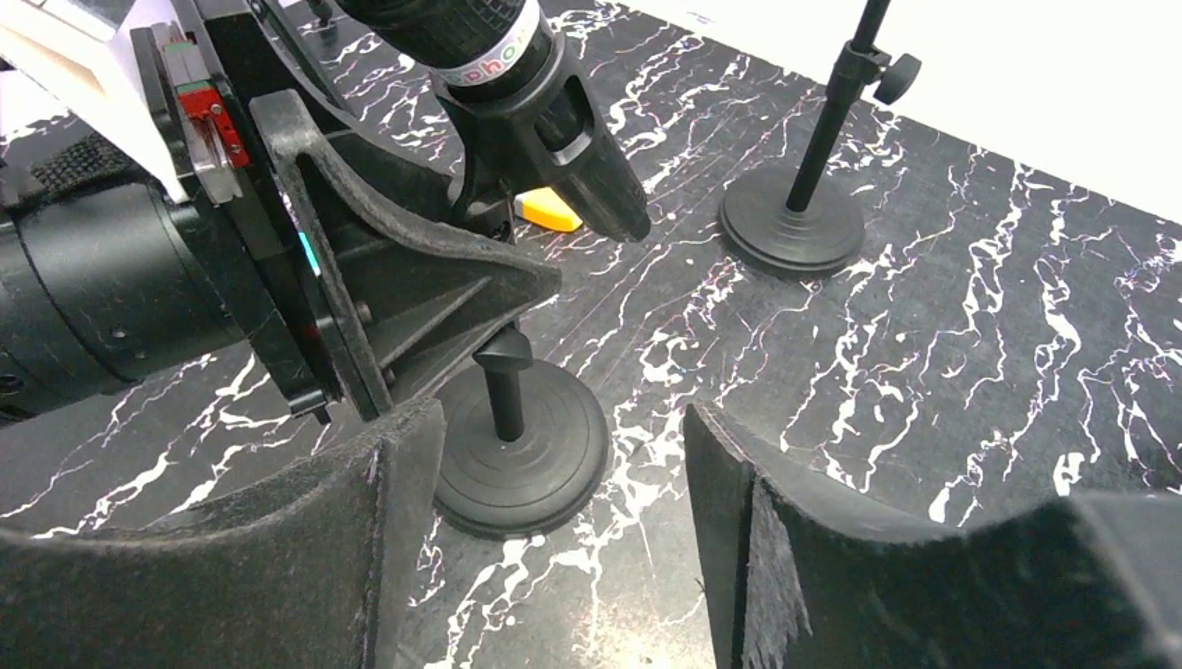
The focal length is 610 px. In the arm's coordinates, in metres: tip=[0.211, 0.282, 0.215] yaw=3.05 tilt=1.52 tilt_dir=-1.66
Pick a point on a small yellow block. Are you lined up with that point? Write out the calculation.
Small yellow block: pixel (540, 215)
Going straight down, the gripper lands at: (574, 611)
Error right in the picture: about -0.027 m
Error up in the picture: about 0.275 m
Picture right, in the arm's axes = (cos(yaw), sin(yaw)) = (cos(3.05), sin(3.05)) = (-0.996, 0.091)
Picture up, in the arm's axes = (-sin(yaw), cos(yaw)) = (-0.091, -0.996)
Move = error right * picture right + error up * picture up = -0.027 * (-0.996, 0.091) + 0.275 * (-0.091, -0.996) = (0.002, -0.276) m
Goal = tip + move = (0.211, 0.282) + (0.002, -0.276) = (0.213, 0.006) m
Distance to move = sqrt(0.002^2 + (-0.276)^2) = 0.276 m
Lined up (within 0.02 m)? 0.276 >= 0.02, so no
